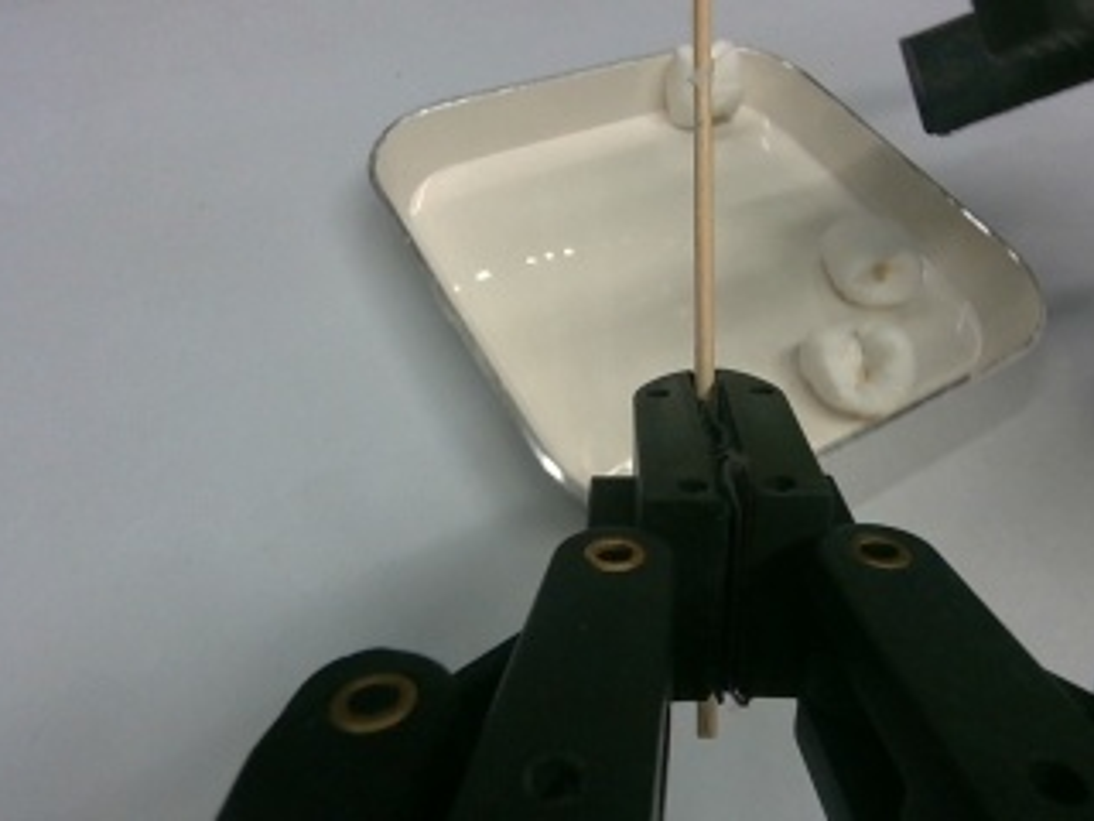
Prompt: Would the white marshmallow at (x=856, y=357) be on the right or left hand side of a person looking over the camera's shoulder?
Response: Right.

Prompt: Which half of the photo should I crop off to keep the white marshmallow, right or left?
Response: Left.

